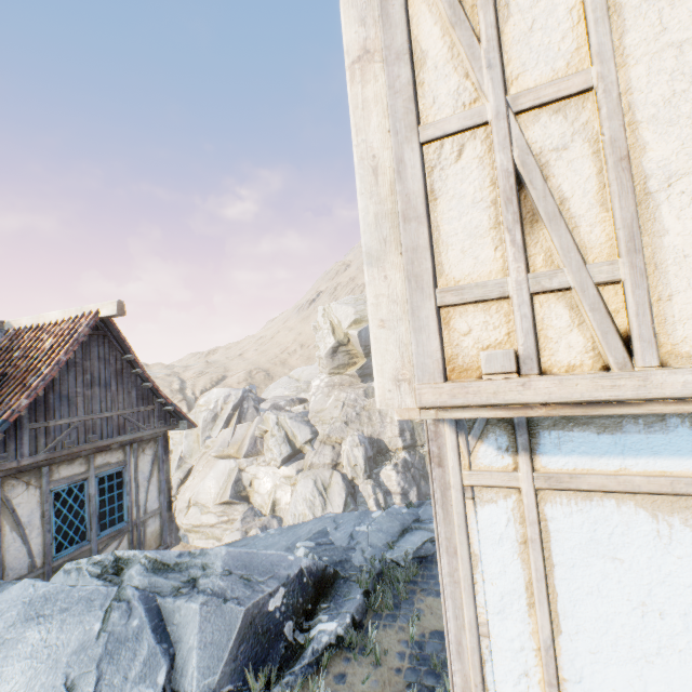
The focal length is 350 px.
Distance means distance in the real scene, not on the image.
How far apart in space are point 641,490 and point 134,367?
9287 millimetres

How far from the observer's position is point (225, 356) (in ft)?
248

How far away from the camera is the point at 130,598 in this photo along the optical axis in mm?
4680

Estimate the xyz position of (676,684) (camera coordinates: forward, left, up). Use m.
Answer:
(1.88, -1.80, -1.85)

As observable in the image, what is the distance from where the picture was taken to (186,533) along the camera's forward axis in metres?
27.1

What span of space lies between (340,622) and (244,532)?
23888mm

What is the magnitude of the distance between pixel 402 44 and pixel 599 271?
5.32 ft

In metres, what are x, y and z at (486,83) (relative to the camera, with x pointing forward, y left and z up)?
(1.76, -0.71, 1.33)

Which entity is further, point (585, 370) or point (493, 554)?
point (493, 554)

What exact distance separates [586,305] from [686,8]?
1.33 meters

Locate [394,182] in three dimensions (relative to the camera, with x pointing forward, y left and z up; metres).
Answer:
(2.00, -0.28, 0.95)

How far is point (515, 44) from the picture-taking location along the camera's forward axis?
1744mm

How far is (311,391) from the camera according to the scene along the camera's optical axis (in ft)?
125

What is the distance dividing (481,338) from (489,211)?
653 millimetres

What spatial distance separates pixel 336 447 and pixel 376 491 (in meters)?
5.59

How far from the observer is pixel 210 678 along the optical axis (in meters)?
4.18

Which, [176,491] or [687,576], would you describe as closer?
[687,576]

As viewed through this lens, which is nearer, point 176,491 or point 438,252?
point 438,252

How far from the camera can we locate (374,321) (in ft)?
6.64

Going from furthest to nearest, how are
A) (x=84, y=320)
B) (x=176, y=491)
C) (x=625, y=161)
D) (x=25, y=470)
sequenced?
(x=176, y=491), (x=84, y=320), (x=25, y=470), (x=625, y=161)

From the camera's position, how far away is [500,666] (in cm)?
221

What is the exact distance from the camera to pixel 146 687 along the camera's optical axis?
4000mm

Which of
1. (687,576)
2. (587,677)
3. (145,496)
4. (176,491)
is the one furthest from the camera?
(176,491)
